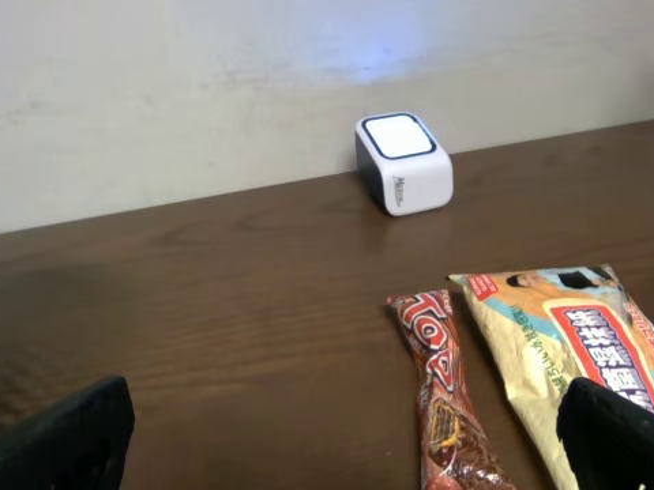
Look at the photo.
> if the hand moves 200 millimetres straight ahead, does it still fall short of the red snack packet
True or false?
False.
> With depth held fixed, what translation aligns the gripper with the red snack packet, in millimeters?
64 millimetres to the right and 136 millimetres down in the gripper frame.
